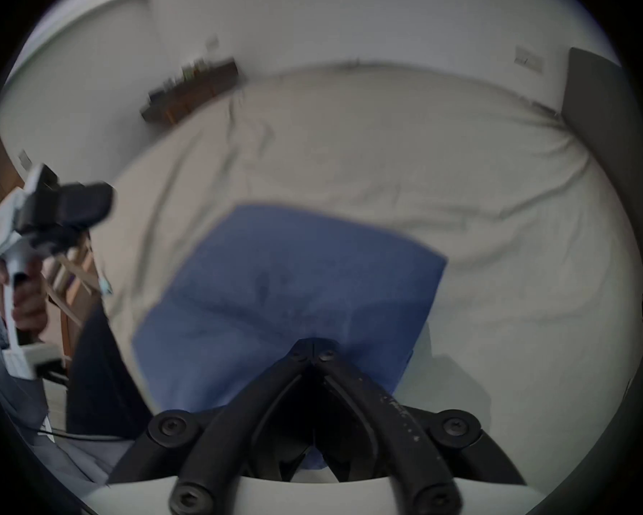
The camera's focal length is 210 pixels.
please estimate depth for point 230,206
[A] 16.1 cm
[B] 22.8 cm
[B]
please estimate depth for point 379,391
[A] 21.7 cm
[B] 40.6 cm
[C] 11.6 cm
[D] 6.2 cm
[D]
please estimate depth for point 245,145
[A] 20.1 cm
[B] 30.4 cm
[B]
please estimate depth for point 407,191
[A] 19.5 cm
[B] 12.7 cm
[A]
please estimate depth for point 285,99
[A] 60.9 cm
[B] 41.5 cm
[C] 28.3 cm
[B]
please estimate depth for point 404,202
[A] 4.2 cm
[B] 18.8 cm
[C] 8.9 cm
[B]
